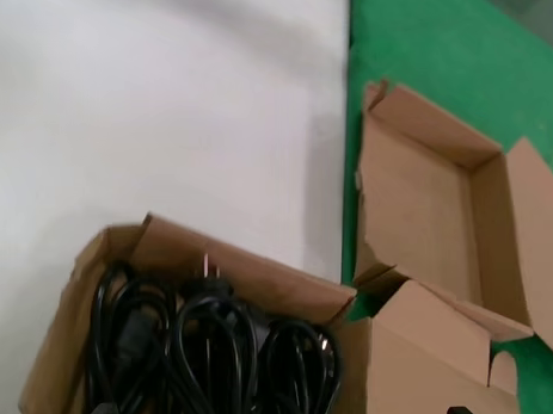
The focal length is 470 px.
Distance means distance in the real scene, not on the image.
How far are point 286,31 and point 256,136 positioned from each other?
19.7 cm

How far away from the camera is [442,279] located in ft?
1.631

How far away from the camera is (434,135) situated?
58.5 centimetres

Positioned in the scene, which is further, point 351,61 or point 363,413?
point 351,61

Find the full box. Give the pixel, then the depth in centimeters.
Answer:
(243, 278), 34.6 centimeters

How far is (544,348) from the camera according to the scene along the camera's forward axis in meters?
0.530

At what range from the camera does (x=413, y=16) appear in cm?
76.4

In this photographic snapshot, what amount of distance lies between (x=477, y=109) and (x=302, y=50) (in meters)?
0.300

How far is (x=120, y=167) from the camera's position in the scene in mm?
383

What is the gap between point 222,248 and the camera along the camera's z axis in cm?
32.8

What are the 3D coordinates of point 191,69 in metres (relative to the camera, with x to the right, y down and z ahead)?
(-0.087, -0.140, 0.482)

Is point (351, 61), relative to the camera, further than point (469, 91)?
No

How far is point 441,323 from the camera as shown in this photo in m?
0.412

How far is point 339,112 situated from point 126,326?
1.242ft

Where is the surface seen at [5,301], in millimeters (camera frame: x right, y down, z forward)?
(-173, 60, 291)

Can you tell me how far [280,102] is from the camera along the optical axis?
528mm

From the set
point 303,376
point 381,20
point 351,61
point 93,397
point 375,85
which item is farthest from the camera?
point 381,20

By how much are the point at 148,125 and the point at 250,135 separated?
106mm
